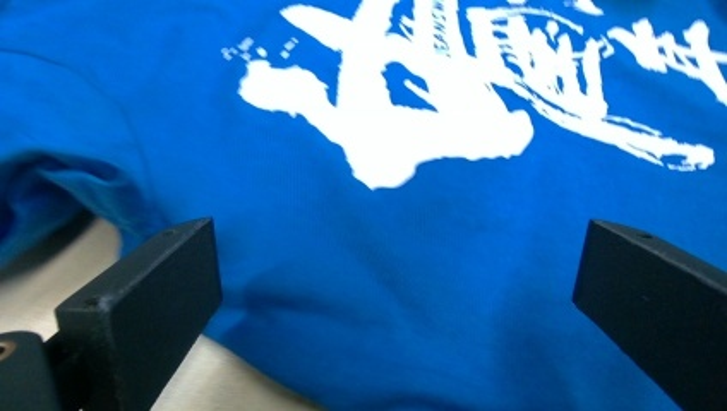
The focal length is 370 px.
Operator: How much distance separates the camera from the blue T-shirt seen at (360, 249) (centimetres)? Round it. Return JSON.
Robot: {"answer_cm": 10}
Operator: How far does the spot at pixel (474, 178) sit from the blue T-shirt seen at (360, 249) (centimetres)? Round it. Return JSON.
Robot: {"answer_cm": 4}
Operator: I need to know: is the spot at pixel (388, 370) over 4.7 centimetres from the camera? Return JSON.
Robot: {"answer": true}
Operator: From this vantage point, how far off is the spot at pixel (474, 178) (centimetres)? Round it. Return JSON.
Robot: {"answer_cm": 12}
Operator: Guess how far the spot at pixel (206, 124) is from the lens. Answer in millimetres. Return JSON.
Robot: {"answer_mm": 126}
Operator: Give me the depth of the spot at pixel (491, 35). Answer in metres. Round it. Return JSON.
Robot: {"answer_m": 0.17}
